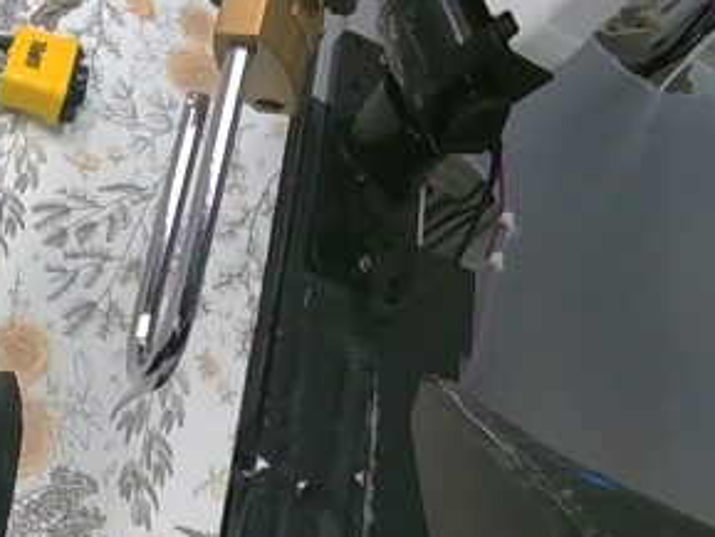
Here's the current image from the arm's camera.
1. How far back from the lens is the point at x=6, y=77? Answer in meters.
0.478m from the camera.
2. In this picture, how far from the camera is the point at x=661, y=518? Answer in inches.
The point at x=661, y=518 sits about 3.7in away.
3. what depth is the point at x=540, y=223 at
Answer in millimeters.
691mm from the camera.
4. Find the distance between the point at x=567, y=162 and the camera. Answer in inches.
Approximately 29.2in.
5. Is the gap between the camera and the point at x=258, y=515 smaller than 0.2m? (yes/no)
no
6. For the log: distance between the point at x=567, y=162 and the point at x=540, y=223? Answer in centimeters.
~7.6cm
